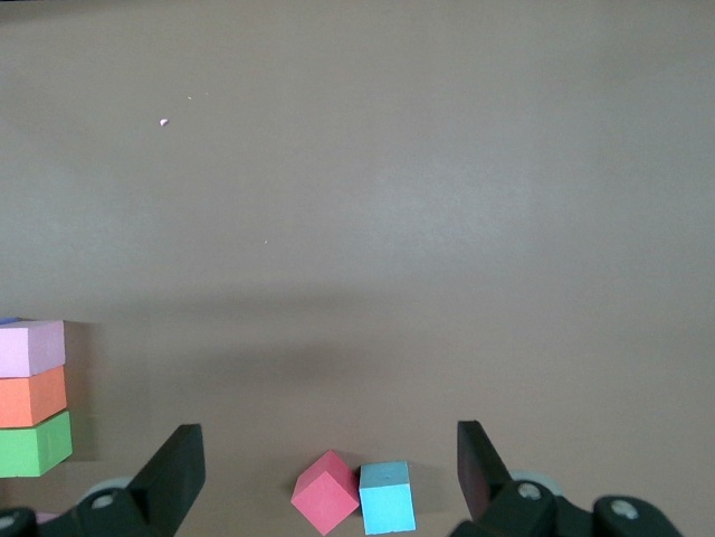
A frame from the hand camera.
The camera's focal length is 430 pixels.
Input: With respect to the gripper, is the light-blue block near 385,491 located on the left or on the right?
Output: right
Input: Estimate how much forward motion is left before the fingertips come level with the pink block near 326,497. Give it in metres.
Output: About 0.326 m.
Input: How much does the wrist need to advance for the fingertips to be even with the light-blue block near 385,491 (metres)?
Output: Approx. 0.328 m.
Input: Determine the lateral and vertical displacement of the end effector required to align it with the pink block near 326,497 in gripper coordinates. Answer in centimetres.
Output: Go 2.6 cm to the left and 25.2 cm down.
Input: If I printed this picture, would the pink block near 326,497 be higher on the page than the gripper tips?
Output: No.
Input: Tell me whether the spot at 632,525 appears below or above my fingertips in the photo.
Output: In the photo, the spot at 632,525 is below the fingertips.
